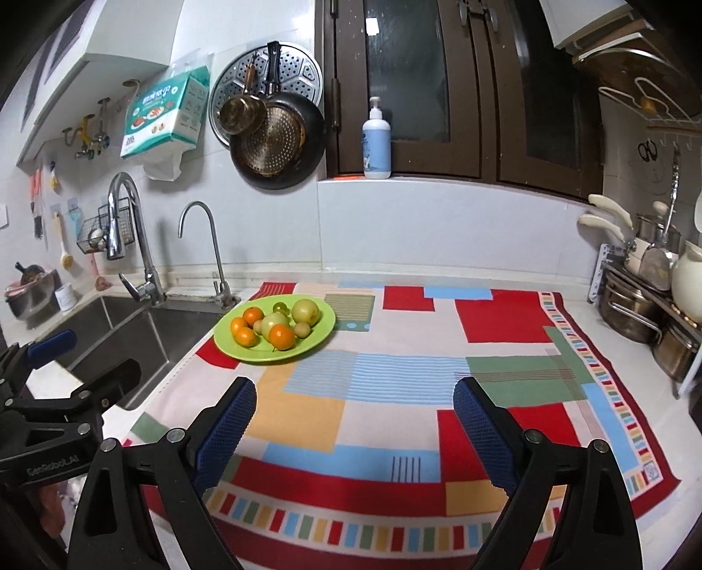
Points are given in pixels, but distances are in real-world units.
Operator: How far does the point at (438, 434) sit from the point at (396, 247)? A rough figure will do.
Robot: 41 cm
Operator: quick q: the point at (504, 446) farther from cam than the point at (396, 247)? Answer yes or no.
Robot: No
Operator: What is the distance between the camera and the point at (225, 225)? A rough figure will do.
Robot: 60 cm
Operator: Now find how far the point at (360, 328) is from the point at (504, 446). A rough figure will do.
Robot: 40 cm
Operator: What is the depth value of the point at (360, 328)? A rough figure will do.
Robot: 47 cm
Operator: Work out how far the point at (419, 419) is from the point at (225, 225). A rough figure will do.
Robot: 61 cm
